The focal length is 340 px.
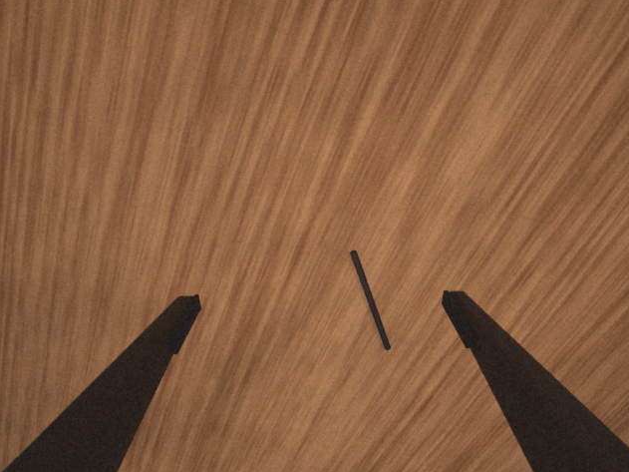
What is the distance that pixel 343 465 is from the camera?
0.287 m

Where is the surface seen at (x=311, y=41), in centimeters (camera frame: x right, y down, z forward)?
(-0.1, -9.4, 16.5)

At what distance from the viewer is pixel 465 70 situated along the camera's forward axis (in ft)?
0.549

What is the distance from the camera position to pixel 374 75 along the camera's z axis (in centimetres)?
17.0

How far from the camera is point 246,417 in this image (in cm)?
26.8

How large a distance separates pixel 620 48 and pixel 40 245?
33.4cm

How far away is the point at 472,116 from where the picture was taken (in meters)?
0.176

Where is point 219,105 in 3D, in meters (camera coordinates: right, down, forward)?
(-0.049, -0.068, 0.179)

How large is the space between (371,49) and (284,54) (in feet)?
0.139

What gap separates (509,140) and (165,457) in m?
0.344

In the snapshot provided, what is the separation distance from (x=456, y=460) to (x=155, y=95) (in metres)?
0.341

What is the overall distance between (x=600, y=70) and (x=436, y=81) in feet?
0.267

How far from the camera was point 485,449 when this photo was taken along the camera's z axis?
0.274 metres

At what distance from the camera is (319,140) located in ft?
0.602

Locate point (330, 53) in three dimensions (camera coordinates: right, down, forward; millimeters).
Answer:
(8, -90, 167)

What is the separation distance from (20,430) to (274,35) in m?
0.348

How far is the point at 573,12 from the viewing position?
0.512 feet

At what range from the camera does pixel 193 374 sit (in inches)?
9.92
